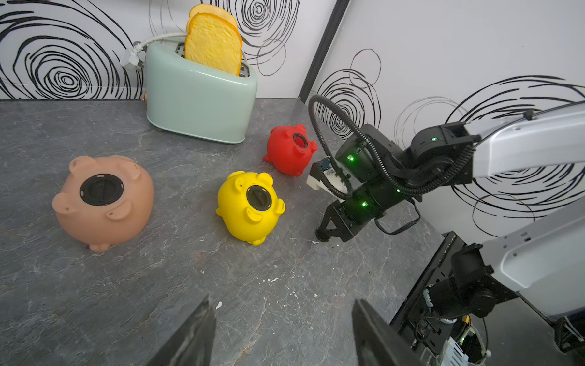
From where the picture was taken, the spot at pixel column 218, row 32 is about 413 millimetres away.
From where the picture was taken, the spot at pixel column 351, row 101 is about 847 millimetres away.
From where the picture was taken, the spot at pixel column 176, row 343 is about 67 millimetres away.
